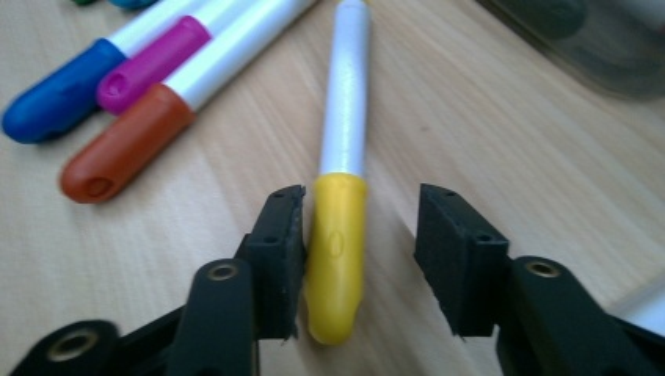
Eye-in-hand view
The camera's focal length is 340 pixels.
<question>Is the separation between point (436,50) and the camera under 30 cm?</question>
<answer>yes</answer>
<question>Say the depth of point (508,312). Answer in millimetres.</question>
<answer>Depth: 65 mm.</answer>
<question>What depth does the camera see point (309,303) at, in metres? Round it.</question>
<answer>Close to 0.09 m.</answer>
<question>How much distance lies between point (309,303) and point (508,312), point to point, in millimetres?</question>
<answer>That's roughly 51 mm.</answer>
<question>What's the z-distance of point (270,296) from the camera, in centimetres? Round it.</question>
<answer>Roughly 7 cm from the viewpoint.</answer>
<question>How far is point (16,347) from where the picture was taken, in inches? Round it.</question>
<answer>4 in or so.</answer>
